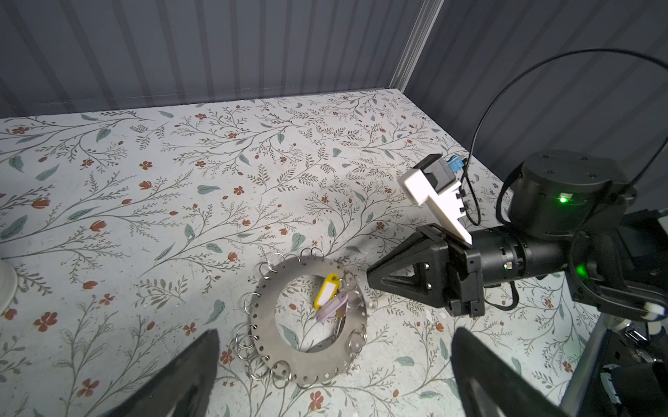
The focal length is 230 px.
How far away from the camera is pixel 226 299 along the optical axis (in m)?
0.28

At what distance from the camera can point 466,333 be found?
0.287 ft

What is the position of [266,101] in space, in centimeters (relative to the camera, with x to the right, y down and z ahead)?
(-15.8, -23.2, 54.5)

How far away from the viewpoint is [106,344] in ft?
0.76

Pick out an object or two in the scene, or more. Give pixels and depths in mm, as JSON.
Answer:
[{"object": "yellow tag", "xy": [326, 291], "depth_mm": 300}]

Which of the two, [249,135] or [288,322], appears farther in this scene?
[249,135]

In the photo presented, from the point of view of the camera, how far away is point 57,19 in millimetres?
330

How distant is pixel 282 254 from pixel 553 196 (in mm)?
301

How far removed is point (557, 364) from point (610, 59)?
0.53m

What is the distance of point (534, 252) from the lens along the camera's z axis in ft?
0.77

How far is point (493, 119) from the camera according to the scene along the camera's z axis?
24.63 inches

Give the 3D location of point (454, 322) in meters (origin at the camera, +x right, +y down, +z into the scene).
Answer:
(0.173, 0.154, 0.338)

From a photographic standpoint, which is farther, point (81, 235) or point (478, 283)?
point (81, 235)

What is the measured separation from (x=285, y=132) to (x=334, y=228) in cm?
23.9

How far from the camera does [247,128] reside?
1.559 ft

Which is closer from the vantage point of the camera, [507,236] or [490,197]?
[507,236]

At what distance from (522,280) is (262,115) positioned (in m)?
0.59

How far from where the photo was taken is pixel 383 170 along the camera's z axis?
506 mm
